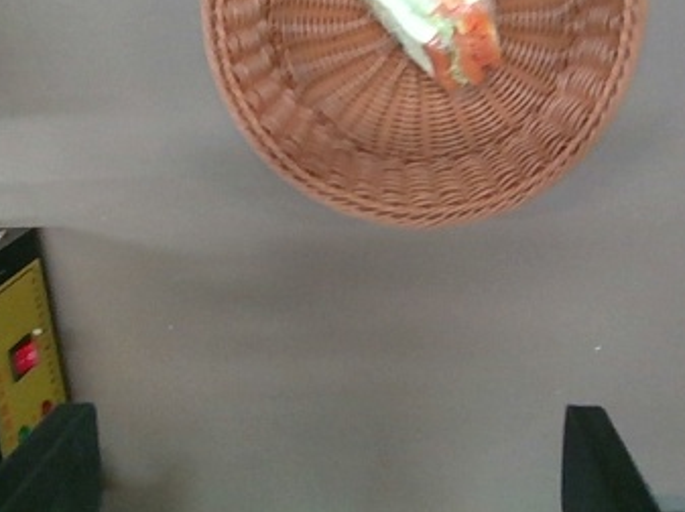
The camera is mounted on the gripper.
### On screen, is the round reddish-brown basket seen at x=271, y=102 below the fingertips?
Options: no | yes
no

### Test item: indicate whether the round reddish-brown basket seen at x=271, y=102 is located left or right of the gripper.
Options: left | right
left

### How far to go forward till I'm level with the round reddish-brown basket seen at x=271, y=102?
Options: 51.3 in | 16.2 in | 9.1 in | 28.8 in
16.2 in

